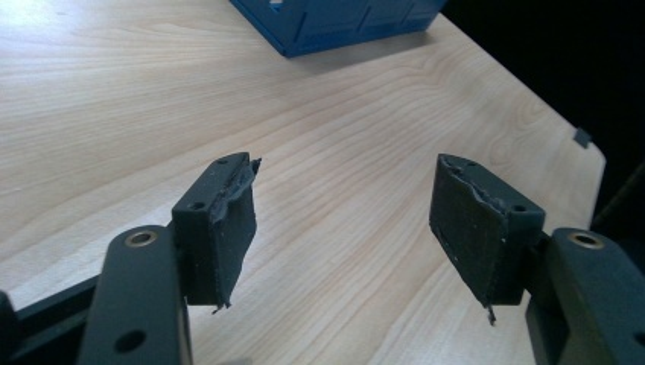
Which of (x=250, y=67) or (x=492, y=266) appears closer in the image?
(x=492, y=266)

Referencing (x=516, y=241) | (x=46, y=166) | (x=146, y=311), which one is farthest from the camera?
(x=46, y=166)

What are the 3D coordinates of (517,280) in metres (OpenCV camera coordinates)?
(0.048, 0.024, 0.080)

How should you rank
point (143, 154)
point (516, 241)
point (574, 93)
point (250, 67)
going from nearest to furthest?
point (516, 241) → point (143, 154) → point (250, 67) → point (574, 93)

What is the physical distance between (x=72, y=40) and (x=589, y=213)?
0.438 meters

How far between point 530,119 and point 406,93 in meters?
0.188

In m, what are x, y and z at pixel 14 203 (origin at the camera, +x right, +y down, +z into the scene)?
(-0.126, 0.008, 0.134)

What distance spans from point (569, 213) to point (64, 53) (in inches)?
15.92

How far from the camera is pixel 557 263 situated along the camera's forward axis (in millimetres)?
68

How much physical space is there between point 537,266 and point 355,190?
0.142 m

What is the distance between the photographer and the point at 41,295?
0.121 metres

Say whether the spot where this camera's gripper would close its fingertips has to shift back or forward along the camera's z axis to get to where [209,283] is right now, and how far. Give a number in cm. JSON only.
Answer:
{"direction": "back", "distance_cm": 2.9}

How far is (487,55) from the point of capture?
464 millimetres

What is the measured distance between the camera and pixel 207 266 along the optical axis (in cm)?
7.7

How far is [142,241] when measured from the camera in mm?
74

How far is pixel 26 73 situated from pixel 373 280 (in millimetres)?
211

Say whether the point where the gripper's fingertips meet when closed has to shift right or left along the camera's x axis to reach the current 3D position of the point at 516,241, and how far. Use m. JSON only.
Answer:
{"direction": "right", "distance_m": 0.040}

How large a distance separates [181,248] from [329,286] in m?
0.106

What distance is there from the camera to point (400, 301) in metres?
0.179

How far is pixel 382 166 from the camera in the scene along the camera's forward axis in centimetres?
23.7

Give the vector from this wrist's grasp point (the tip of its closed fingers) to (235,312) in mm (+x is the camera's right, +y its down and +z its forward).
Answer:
(-43, 61, 36)

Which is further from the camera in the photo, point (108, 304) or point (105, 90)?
point (105, 90)

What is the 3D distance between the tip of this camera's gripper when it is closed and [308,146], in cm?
11.4

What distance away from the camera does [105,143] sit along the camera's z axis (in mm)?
164

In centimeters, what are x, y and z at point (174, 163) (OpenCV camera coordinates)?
(-7.8, -1.0, 17.3)

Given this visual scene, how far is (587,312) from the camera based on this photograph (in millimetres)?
54
